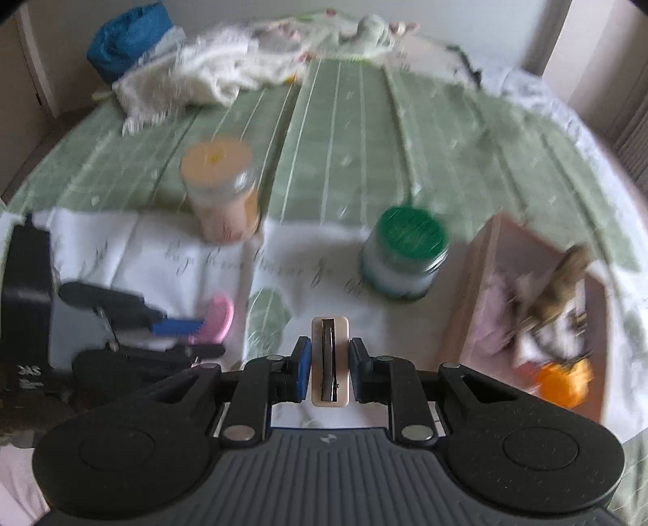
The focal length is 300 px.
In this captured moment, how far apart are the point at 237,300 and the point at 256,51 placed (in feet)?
1.847

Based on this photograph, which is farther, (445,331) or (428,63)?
(428,63)

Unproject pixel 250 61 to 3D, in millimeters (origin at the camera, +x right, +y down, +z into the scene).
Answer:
(-157, -419, 474)

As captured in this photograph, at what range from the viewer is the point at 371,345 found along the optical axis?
29.0 cm

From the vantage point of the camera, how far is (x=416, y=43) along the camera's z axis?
2.599 ft

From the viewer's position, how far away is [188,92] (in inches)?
15.75

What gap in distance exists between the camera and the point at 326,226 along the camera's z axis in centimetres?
35.9

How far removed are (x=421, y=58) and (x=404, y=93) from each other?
1.018ft

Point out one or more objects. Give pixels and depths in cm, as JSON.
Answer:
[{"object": "pink box", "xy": [506, 283], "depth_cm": 28.2}, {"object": "green striped bed", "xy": [364, 141], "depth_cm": 44.5}, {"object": "white printed cloth", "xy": [161, 259], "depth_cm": 31.7}]

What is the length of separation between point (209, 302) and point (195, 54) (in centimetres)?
48.4

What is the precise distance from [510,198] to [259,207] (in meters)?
0.380

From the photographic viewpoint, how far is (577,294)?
10.51 inches

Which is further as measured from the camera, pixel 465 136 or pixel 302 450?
pixel 465 136

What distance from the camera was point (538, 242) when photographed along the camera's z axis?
0.294 meters

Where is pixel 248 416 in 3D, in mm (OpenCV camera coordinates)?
(-18, 32, 61)

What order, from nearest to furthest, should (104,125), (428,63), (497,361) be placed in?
(497,361) → (104,125) → (428,63)

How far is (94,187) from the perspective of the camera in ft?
1.202

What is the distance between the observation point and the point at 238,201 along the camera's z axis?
11.09 inches
